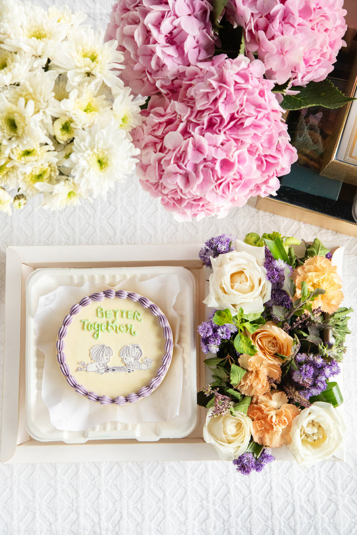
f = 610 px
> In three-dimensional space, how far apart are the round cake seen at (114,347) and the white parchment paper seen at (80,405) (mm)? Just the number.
67
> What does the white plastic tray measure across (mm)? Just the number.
168
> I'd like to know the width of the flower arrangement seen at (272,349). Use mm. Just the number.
127
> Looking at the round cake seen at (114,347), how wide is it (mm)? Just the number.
113
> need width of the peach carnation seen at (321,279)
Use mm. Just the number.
52
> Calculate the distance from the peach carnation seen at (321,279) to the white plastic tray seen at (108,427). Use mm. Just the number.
250
